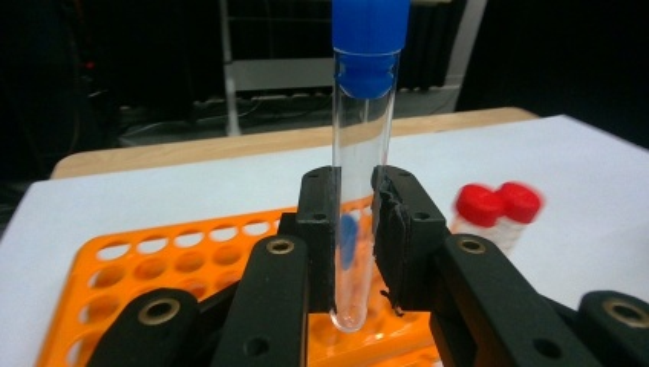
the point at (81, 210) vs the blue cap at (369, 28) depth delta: 0.250 metres
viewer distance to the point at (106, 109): 1.564 metres
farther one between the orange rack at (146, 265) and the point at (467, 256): The orange rack at (146, 265)
